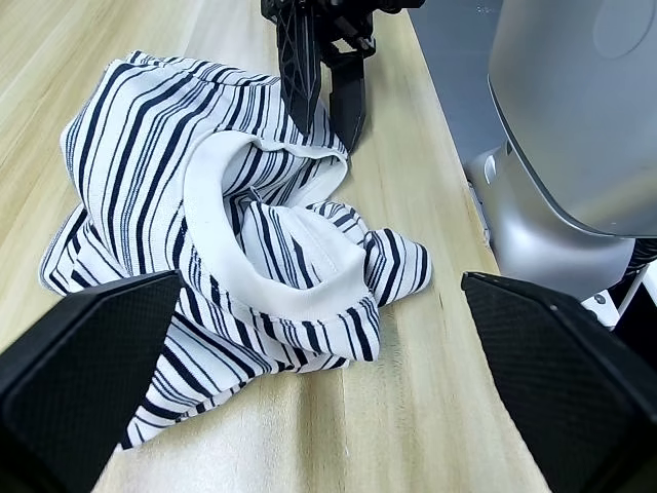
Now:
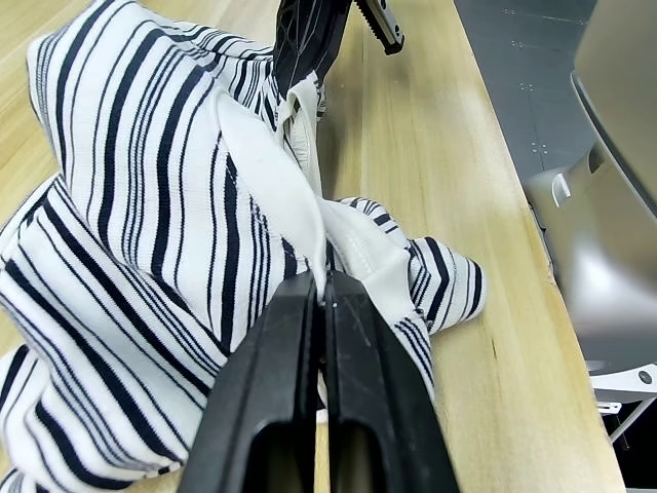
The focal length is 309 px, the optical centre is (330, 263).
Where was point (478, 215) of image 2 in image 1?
[428, 198]
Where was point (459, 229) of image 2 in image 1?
[412, 211]
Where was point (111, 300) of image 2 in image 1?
hidden
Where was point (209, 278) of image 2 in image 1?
moved
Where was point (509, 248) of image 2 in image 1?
[453, 222]
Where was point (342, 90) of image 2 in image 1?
hidden
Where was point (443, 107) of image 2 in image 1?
[396, 105]
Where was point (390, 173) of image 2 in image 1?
[354, 170]
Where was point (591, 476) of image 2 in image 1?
hidden
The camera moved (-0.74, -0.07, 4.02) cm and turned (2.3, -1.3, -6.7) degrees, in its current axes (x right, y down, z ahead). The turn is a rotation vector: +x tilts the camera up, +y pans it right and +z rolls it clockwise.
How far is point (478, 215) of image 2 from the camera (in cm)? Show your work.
In image 1: (428, 198)
Lens distortion: small
Corrected for the turn = (428, 198) rotated by (-2.3, 1.3, 6.7) degrees = (441, 223)
Parallax in x = 441 - 478 = -37 px
Pixels from centre = 441 - 330 = 111 px
Depth = (focal length * move right - pixels from centre * move ahead) / parallax = (309 * (-0.74) - 111 * 4.02) / (-37) = (-228.66 - 446.22) / (-37) = -674.88 / (-37) = 18.2 cm
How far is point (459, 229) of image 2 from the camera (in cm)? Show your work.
In image 1: (412, 211)
Lens distortion: small
Corrected for the turn = (412, 211) rotated by (-2.3, 1.3, 6.7) degrees = (424, 234)
Parallax in x = 424 - 459 = -35 px
Pixels from centre = 424 - 330 = 94 px
Depth = (focal length * move right - pixels from centre * move ahead) / parallax = (309 * (-0.74) - 94 * 4.02) / (-35) = (-228.66 - 377.88) / (-35) = -606.54 / (-35) = 17.3 cm
